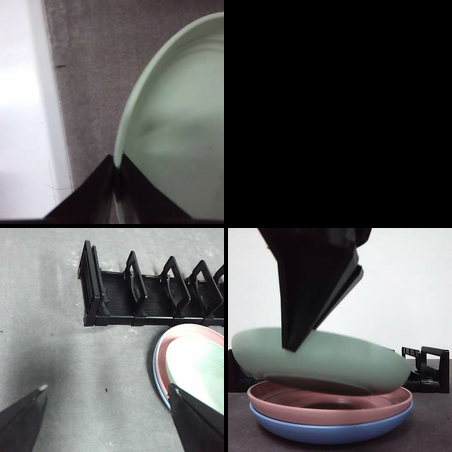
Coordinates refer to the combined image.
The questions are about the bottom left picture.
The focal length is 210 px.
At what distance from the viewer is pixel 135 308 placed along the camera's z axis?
38.5 cm

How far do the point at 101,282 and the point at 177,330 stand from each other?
0.17 m

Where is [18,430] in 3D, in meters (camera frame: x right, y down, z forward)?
(-0.040, 0.039, 0.090)

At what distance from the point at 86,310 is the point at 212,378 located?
261 mm

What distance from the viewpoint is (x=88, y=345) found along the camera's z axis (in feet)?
1.16

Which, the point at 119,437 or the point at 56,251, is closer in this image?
the point at 119,437

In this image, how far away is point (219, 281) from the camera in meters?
0.52

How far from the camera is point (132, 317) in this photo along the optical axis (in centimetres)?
38.0

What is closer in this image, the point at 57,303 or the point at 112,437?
the point at 112,437

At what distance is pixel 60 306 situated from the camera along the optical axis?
0.37 meters

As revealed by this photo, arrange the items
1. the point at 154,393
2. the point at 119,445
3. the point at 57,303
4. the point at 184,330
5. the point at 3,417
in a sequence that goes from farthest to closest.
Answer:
1. the point at 184,330
2. the point at 57,303
3. the point at 154,393
4. the point at 119,445
5. the point at 3,417

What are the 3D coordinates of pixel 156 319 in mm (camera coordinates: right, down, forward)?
(84, -39, 400)

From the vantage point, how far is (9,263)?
38.1 cm

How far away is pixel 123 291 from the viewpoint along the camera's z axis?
42.5 centimetres

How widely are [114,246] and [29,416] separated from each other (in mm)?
468

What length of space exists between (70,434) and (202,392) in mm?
233

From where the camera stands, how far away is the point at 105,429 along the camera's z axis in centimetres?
29.8
